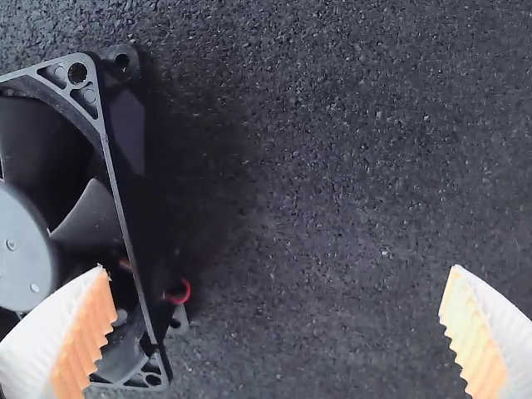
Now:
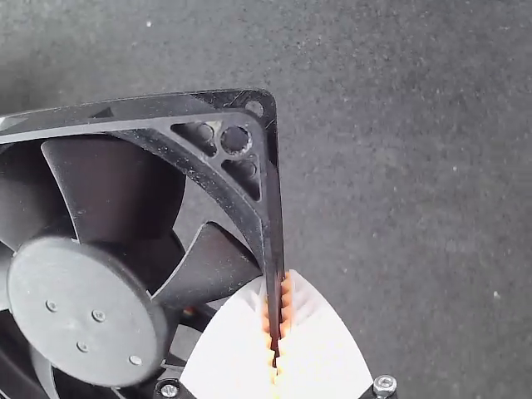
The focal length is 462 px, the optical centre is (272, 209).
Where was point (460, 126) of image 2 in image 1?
[409, 189]
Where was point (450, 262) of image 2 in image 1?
[351, 374]
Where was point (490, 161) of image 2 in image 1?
[449, 249]
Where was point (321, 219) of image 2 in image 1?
hidden
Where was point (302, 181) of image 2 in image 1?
hidden
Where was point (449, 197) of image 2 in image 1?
[365, 296]
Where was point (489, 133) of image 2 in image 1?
[460, 205]
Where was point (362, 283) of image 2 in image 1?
[215, 384]
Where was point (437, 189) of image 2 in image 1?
[347, 285]
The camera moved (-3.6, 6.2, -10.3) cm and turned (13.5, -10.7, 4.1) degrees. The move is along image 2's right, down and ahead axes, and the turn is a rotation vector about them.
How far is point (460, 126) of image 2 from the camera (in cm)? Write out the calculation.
Same point in image 1: (409, 189)
Lens distortion: too large to triangulate
Estimated depth: about 21.6 cm
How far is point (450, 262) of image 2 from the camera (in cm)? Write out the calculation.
Same point in image 1: (351, 374)
Lens distortion: too large to triangulate
Estimated depth: about 23.2 cm
